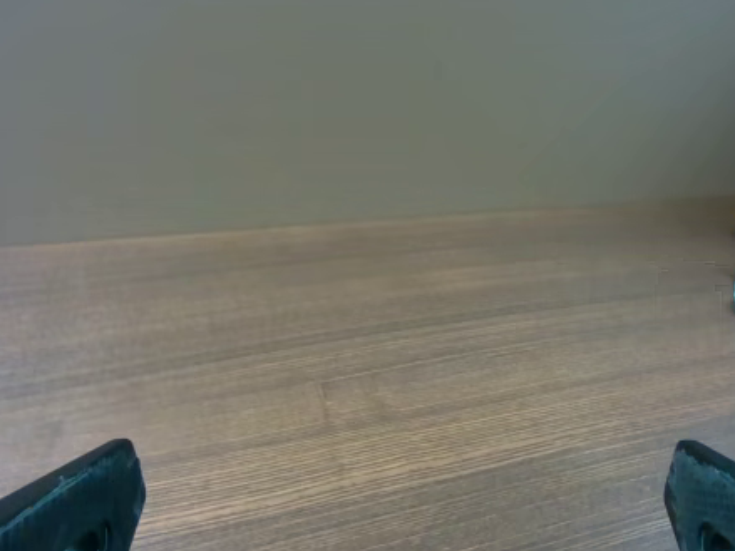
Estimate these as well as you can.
Please compute the straight-line distance between pixel (205, 173) and pixel (225, 198). Report lengths in centimeters. Number only.
Answer: 3.4
What is the depth value of pixel (186, 277) (centimeters)? Number only.
Answer: 51.6
What's the camera's distance to pixel (205, 173) (centimeters)? Number only.
Answer: 57.4
